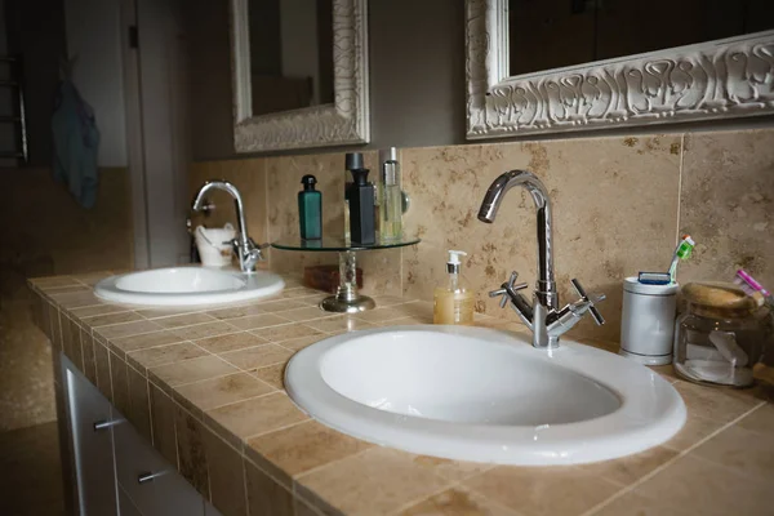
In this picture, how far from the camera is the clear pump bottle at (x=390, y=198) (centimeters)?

about 162.2 centimeters

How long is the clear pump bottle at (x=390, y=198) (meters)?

about 0.167 meters

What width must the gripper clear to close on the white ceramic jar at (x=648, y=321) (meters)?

about 0.072 meters

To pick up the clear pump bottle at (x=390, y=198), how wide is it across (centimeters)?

about 3.9 centimeters

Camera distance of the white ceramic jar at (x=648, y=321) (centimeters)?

about 122.3 centimeters

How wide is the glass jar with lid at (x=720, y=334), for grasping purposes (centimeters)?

about 12.0 centimeters

